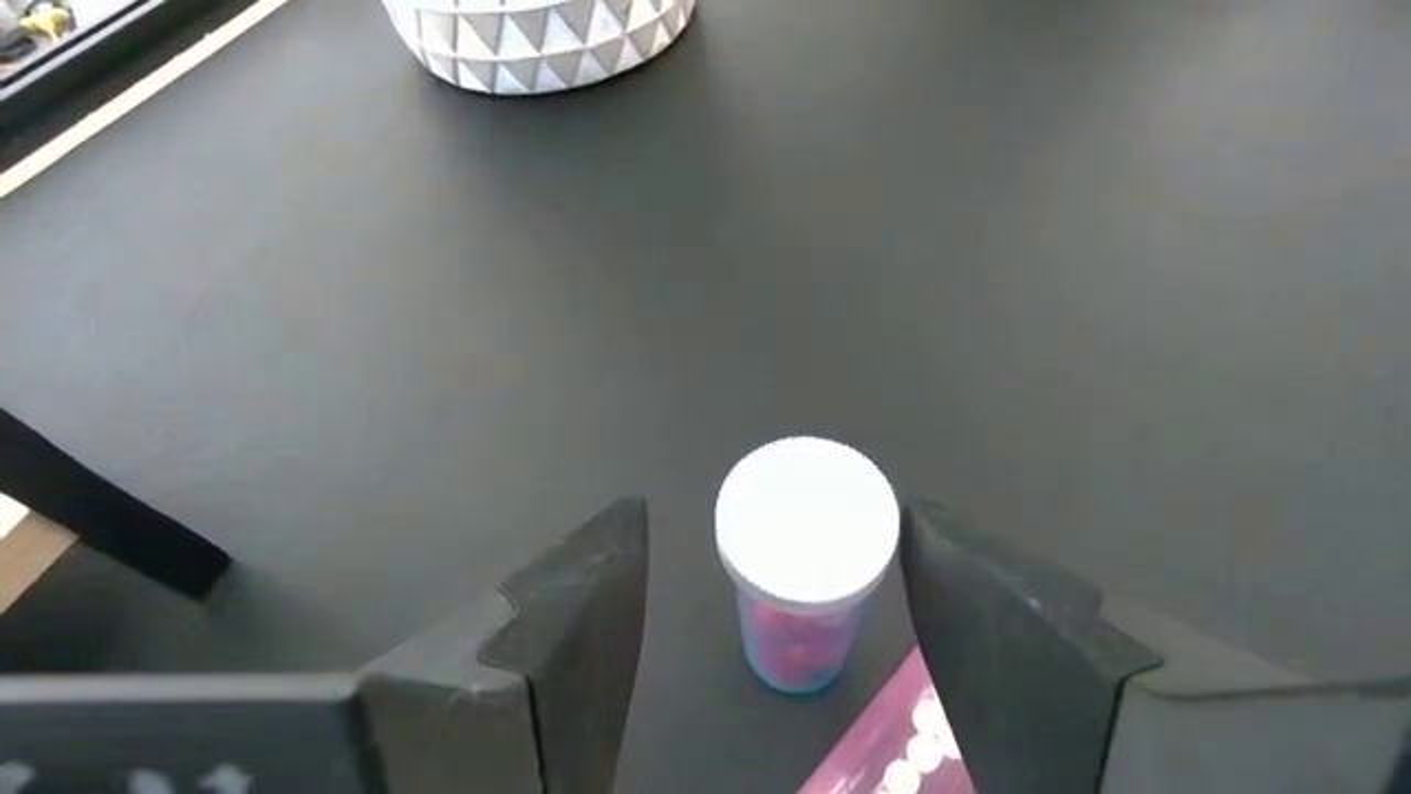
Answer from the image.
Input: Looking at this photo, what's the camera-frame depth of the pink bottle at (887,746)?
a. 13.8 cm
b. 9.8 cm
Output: a. 13.8 cm
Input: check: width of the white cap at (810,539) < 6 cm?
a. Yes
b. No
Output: a. Yes
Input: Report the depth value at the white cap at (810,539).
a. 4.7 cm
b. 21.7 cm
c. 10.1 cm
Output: c. 10.1 cm
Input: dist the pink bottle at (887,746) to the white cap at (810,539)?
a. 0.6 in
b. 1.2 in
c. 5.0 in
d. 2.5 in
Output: d. 2.5 in
